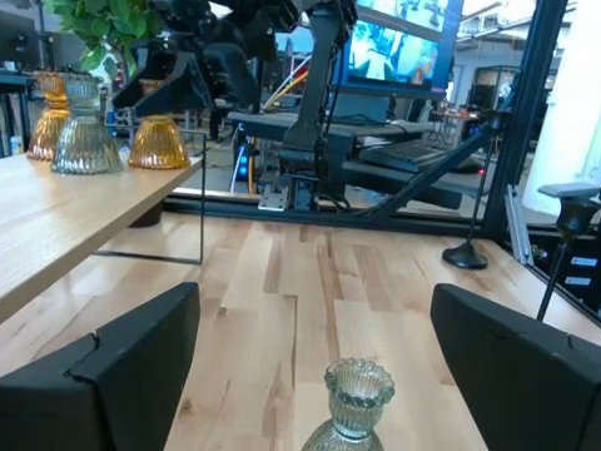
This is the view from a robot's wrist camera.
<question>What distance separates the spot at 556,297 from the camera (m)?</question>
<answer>Approximately 0.539 m.</answer>
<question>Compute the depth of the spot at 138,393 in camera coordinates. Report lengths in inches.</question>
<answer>Approximately 2.8 in.</answer>
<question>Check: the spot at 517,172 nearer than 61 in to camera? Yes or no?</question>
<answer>Yes.</answer>
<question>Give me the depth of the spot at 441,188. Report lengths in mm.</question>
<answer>Approximately 834 mm.</answer>
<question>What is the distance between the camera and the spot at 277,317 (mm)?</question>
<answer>Approximately 438 mm.</answer>
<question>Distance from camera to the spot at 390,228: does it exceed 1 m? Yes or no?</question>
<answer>No.</answer>
